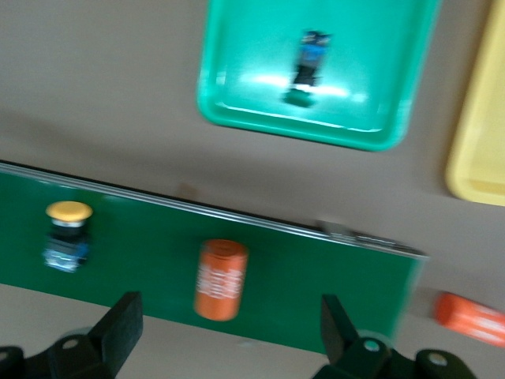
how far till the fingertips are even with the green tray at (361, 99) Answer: roughly 23.4 centimetres
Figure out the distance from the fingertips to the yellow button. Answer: roughly 28.2 centimetres
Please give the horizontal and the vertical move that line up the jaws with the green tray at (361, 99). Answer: 14.7 centimetres right and 14.8 centimetres up
